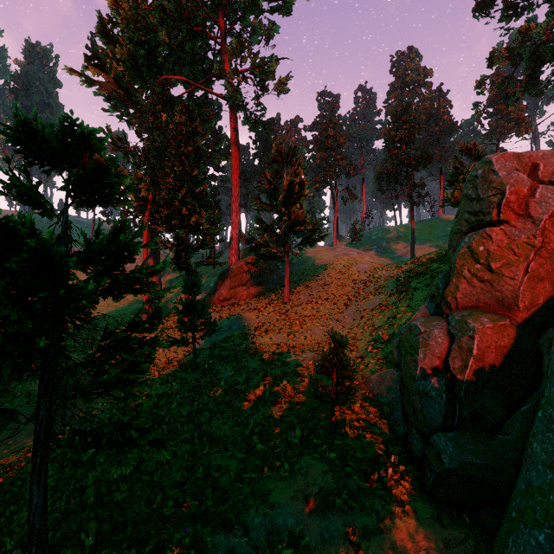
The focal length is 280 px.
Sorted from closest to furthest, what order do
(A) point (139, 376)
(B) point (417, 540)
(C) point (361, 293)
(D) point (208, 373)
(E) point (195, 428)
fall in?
(B) point (417, 540)
(E) point (195, 428)
(D) point (208, 373)
(A) point (139, 376)
(C) point (361, 293)

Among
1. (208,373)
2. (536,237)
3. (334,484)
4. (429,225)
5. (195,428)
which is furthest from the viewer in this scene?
(429,225)

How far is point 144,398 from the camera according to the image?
1636 cm

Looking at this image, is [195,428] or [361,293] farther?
[361,293]

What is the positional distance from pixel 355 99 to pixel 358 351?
84.9m

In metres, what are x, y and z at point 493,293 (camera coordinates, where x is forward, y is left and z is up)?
(9.97, -7.80, -0.58)

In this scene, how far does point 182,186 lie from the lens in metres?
31.9

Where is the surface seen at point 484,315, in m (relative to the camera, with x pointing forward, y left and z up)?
(9.00, -6.74, -1.25)

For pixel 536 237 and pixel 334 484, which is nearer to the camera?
pixel 334 484

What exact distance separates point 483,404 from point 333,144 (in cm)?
5082

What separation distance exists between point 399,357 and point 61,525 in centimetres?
1290

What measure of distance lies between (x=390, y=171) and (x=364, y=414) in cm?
3833

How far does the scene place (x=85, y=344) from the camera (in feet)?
91.7

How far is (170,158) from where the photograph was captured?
1350 inches

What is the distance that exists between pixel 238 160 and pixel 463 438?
36.6 meters

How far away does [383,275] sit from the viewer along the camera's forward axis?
30062 mm

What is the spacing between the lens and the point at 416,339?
10672 mm

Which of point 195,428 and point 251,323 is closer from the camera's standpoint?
point 195,428

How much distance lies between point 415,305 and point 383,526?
35.4 feet

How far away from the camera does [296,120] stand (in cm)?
7281

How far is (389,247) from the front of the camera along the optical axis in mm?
54594

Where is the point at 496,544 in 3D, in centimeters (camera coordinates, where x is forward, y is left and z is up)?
(578, -458, -559)

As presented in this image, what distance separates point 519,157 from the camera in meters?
11.0
